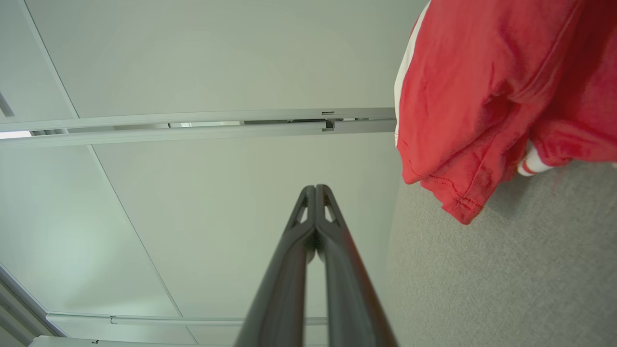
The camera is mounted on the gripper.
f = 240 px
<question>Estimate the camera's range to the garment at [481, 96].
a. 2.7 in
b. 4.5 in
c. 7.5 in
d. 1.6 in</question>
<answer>b.</answer>
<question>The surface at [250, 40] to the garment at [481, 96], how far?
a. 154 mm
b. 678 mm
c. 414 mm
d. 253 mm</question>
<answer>c.</answer>
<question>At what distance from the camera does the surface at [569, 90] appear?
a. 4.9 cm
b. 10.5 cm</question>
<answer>b.</answer>
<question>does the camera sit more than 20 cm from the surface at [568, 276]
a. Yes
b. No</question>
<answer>b.</answer>
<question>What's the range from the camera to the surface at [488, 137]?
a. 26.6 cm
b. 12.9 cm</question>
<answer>b.</answer>
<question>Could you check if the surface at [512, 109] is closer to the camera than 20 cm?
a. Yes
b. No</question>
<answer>a.</answer>
